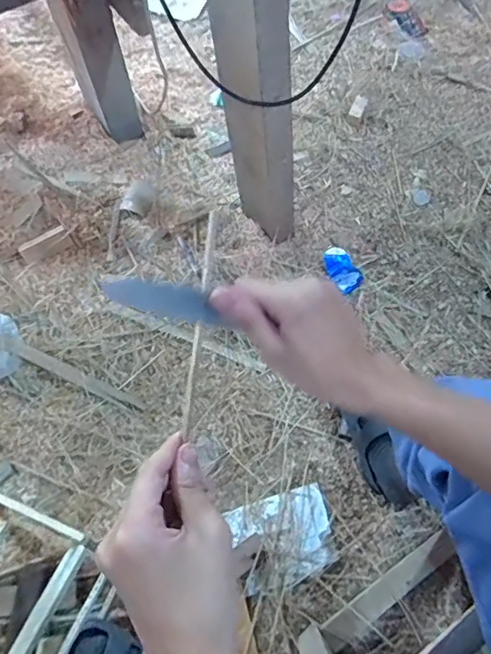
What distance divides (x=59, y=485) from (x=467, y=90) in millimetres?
1346

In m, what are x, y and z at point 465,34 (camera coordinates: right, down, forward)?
(0.646, -0.859, 1.406)

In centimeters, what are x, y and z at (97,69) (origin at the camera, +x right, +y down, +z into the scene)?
(-30.0, -53.0, 106.6)

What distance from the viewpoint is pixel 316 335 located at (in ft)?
1.210

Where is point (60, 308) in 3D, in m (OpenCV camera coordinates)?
(-0.365, -0.040, 1.075)

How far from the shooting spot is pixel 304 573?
0.837m

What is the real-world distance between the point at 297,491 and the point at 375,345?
0.318m

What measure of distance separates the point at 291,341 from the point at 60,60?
4.410 ft

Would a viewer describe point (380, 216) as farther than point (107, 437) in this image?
Yes

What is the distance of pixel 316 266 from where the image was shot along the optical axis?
1.080 m

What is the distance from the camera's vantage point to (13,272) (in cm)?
111.7

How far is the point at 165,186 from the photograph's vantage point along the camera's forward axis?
3.939 feet

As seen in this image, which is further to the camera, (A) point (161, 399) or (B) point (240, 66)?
(A) point (161, 399)

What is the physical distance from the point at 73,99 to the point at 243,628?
3.924 ft

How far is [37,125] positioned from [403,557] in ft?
3.863

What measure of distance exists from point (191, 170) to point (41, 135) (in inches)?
13.45

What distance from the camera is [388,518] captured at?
860 millimetres

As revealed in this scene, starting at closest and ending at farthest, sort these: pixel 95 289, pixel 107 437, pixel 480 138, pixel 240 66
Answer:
pixel 240 66
pixel 107 437
pixel 95 289
pixel 480 138

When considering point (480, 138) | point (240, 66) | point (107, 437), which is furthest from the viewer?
point (480, 138)

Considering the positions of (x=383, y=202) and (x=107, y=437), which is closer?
(x=107, y=437)

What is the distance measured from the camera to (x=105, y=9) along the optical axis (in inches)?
38.64

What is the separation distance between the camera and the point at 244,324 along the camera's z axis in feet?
1.217

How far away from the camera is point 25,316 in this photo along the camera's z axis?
106.3 cm
